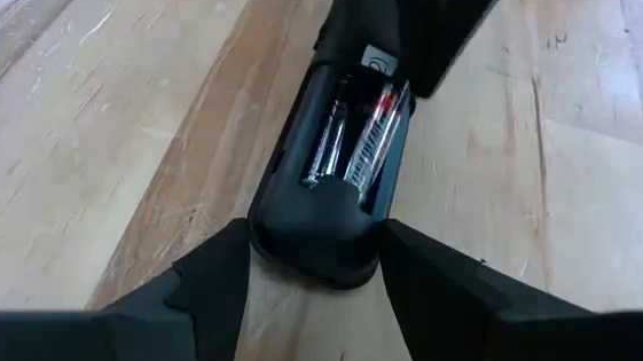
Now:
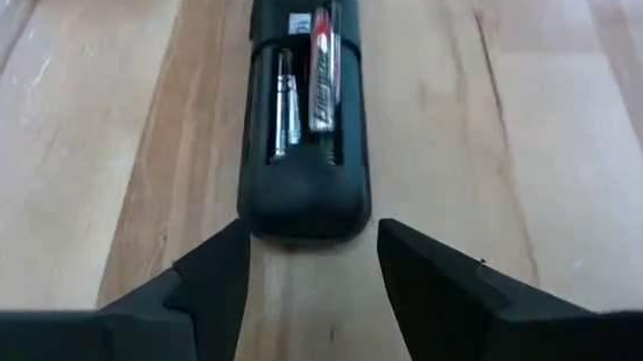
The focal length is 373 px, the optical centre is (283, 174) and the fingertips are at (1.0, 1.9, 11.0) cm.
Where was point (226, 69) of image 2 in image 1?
[282, 71]
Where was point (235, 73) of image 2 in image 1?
[291, 76]
